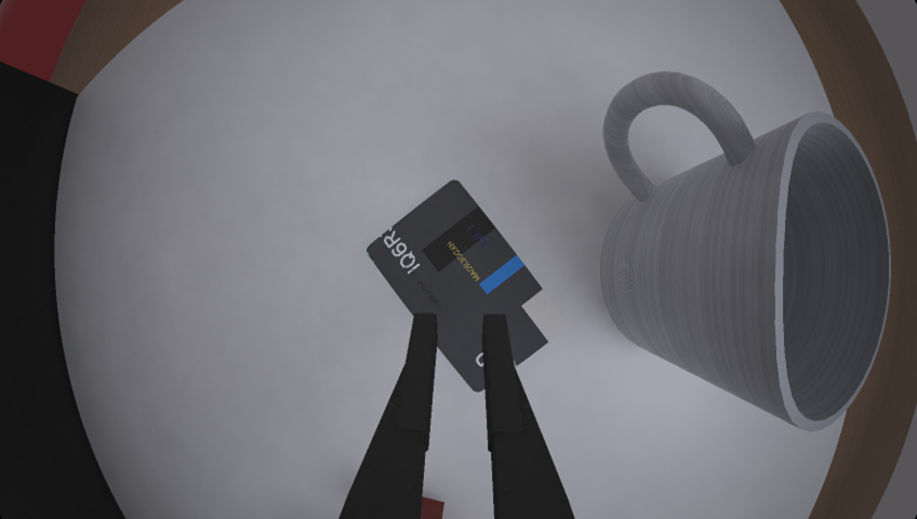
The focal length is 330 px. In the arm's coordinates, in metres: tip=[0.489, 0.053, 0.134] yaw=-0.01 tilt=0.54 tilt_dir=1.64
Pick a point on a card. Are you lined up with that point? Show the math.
Card: at (464, 280)
Going straight down, the gripper lands at: (464, 311)
Error right in the picture ~ 0.000 m
Error up in the picture ~ 0.014 m
Picture right, in the arm's axes = (cos(yaw), sin(yaw)) = (cos(-0.01), sin(-0.01)) = (1.000, -0.010)
Picture up, in the arm's axes = (-sin(yaw), cos(yaw)) = (0.010, 1.000)
Move = error right * picture right + error up * picture up = 0.000 * (1.000, -0.010) + 0.014 * (0.010, 1.000) = (0.000, 0.014) m
Goal = tip + move = (0.489, 0.053) + (0.000, 0.014) = (0.489, 0.067) m
Length of the move = sqrt(0.000**2 + 0.014**2) = 0.014 m
Lined up (within 0.02 m)? 0.014 < 0.02, so yes
